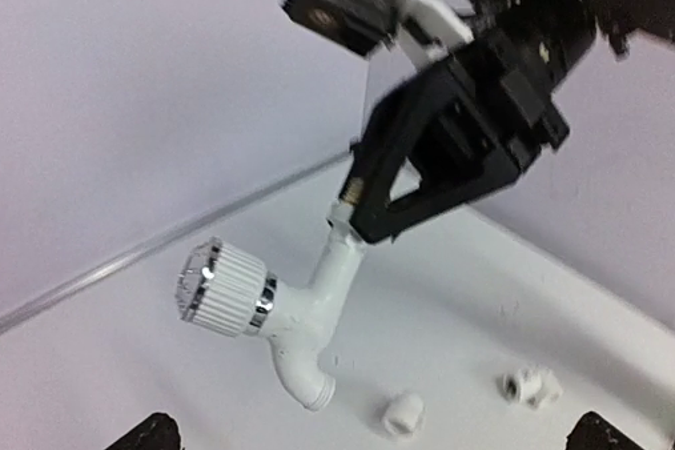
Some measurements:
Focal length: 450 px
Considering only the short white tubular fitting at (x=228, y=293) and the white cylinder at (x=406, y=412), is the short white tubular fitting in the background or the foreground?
The foreground.
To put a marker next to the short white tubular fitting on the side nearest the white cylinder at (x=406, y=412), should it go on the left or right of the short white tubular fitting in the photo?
Right.
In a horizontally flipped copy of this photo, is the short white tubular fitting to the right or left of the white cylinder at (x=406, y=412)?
Right.
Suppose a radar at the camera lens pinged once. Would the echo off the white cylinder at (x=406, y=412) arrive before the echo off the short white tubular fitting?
No.
